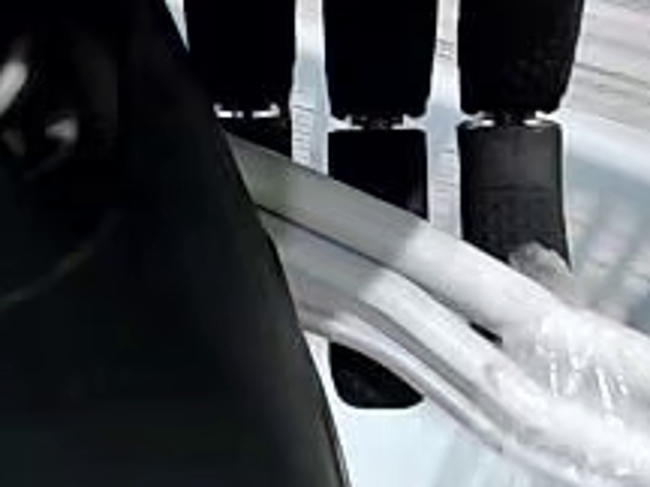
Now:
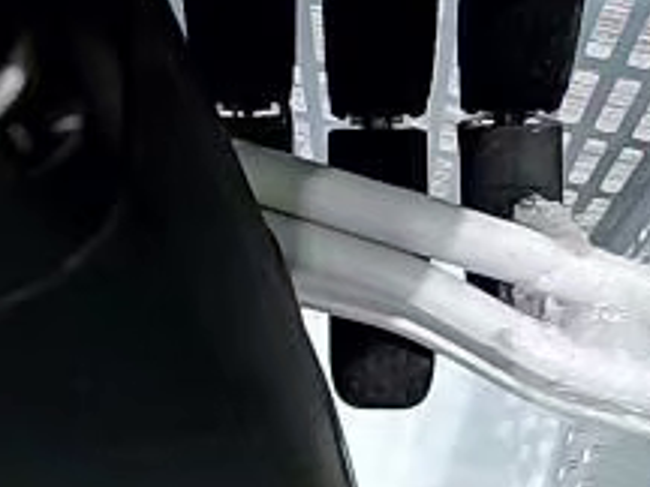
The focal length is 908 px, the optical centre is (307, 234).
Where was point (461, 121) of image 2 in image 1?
moved
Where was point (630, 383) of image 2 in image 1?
moved
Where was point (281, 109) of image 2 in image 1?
on the gripper
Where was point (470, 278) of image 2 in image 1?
moved
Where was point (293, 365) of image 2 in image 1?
on the gripper
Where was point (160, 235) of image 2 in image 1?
on the gripper
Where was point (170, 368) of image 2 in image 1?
on the gripper
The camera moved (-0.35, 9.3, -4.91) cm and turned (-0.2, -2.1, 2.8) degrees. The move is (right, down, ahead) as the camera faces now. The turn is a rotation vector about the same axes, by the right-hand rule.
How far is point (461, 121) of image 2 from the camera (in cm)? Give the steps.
In image 1: it moved, so can't triangulate
Depth by eye ~ 11.9 cm
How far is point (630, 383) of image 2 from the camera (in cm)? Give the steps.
In image 1: it moved, so can't triangulate
Depth by eye ~ 9.4 cm
